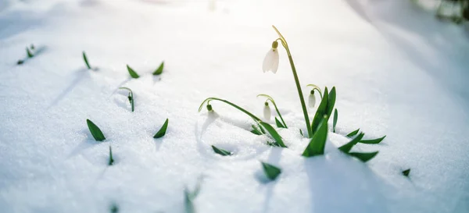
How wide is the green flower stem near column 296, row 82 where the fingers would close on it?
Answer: 0.4 cm.
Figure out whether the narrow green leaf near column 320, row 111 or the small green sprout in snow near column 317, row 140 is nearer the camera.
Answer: The small green sprout in snow.
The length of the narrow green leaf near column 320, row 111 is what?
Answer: 4.6 cm.
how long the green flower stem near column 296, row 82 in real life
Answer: 9.7 cm.
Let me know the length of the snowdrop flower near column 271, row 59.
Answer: 2.5 cm.
